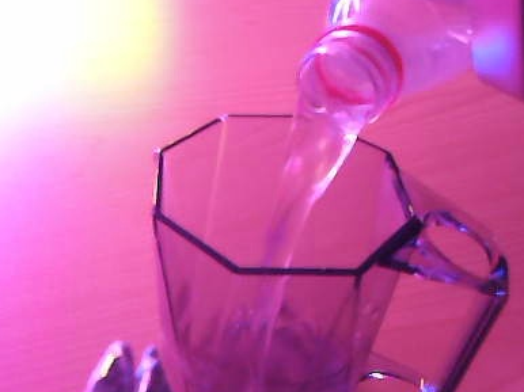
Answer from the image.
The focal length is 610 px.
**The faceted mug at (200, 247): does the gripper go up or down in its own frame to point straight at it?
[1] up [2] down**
[2] down

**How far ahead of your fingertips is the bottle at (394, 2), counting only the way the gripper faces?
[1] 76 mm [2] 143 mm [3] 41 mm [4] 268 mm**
[2] 143 mm

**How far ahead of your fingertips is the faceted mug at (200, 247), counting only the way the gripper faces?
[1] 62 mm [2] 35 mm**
[1] 62 mm

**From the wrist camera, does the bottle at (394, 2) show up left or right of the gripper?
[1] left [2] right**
[2] right

